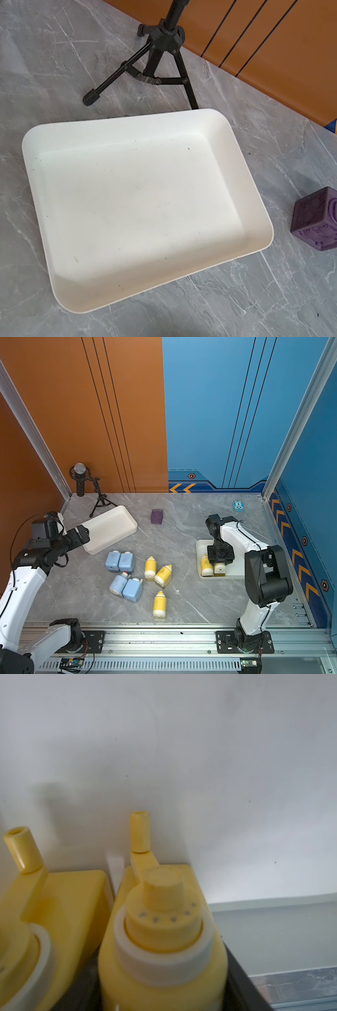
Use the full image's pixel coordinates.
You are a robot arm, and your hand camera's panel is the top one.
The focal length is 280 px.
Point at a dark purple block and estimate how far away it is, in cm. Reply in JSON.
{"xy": [324, 218], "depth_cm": 36.5}
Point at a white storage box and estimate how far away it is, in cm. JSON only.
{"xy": [132, 205], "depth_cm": 34.6}
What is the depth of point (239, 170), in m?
0.379
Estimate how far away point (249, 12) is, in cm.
43.4
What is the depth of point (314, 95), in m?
0.507
